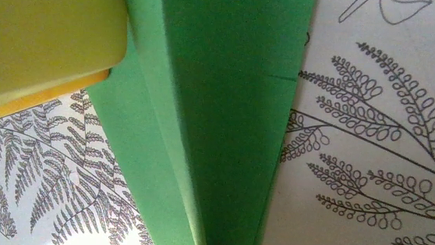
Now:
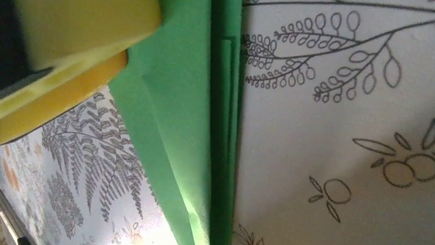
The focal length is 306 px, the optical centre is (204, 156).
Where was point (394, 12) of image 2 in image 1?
out of view
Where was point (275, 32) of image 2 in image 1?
[368, 172]
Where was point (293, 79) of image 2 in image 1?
[373, 220]
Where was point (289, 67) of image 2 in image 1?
[372, 209]
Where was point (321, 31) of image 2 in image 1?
[421, 196]
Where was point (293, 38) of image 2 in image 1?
[387, 187]
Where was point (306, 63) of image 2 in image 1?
[393, 214]
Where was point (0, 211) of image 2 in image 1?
out of view
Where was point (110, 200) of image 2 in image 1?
[71, 230]
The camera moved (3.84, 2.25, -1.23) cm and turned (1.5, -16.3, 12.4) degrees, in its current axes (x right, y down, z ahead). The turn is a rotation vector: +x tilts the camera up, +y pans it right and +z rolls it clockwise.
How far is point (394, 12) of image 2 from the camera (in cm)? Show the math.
Same point in image 1: out of view, so can't triangulate
Depth by eye ≈ 5.0 cm
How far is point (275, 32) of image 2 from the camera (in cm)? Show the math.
Same point in image 1: (368, 172)
Lens distortion: small
Corrected for the turn = (368, 172) rotated by (-1.5, 16.3, -12.4) degrees = (504, 130)
Disparity in x = 504 - 275 = 229 px
Pixels from centre = 504 - 204 = 300 px
Depth = (focal length × move right - pixels from centre × move ahead) / disparity = (306 × 3.84 - 300 × (-1.23)) / 229 = (1175.04 - (-369)) / 229 = 1544.04 / 229 = 6.7 cm
